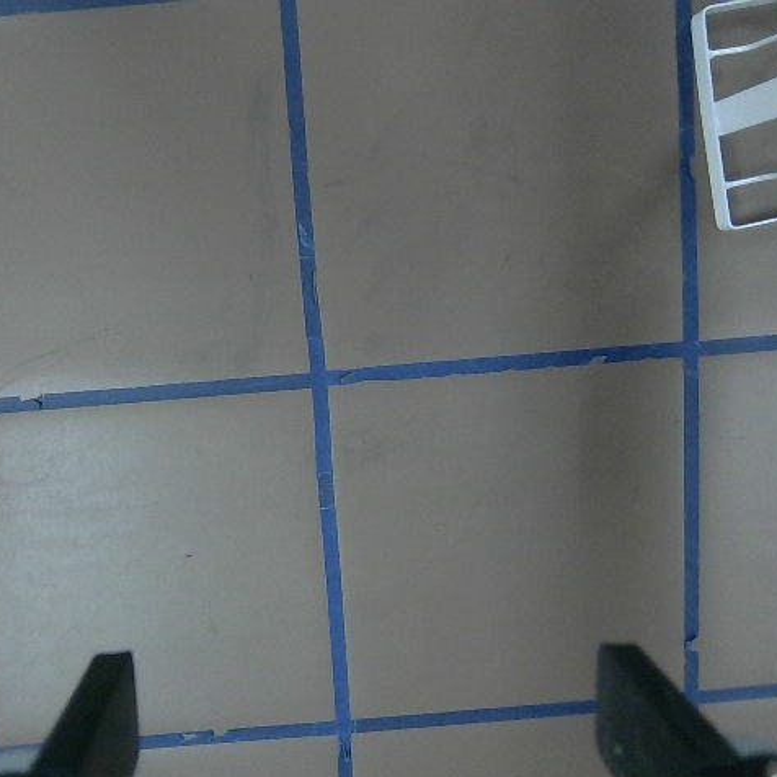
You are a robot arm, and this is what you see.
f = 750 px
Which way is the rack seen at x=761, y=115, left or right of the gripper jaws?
Right
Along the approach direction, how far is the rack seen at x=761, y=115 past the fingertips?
About 264 mm
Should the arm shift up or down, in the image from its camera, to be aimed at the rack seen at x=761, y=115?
Up
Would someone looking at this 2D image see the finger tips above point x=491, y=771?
Yes
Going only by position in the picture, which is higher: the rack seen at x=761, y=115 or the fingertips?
The rack seen at x=761, y=115
